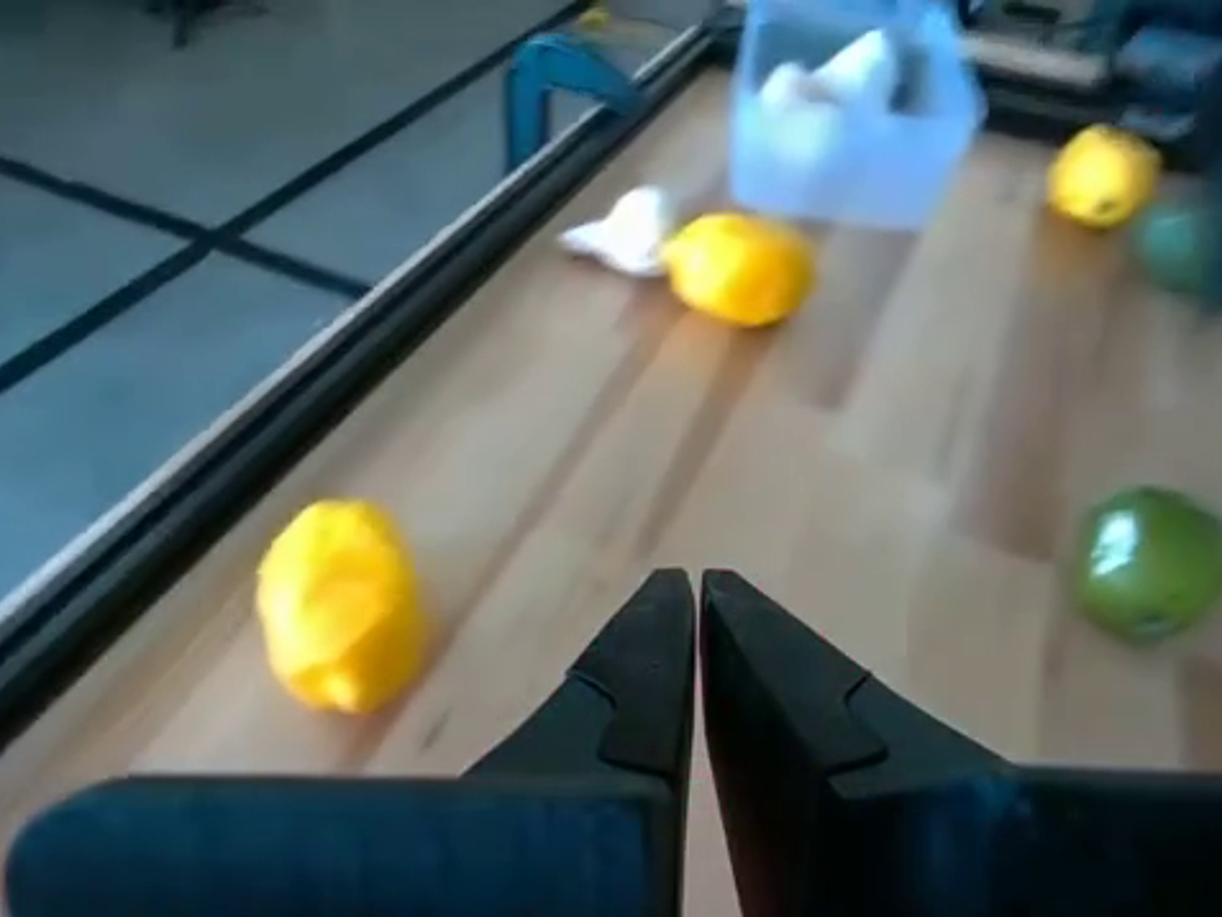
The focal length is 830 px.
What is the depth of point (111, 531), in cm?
26.9
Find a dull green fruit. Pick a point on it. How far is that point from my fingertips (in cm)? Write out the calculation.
Where the fingertips would meet: at (702, 613), depth ~ 11.0 cm
Dull green fruit: at (1159, 564), depth ~ 26.1 cm
Ahead = object depth - fingertip depth = 26.1 - 11.0 = 15.1 cm
Right of the fingertips ~ 15.9 cm
Down from the fingertips ~ 1.2 cm
Distance = sqrt(ahead**2 + right**2 + down**2) = sqrt(15.1**2 + 15.9**2 + 1.2**2) = 22.0 cm
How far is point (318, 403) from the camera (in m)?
0.322
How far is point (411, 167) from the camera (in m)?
2.252
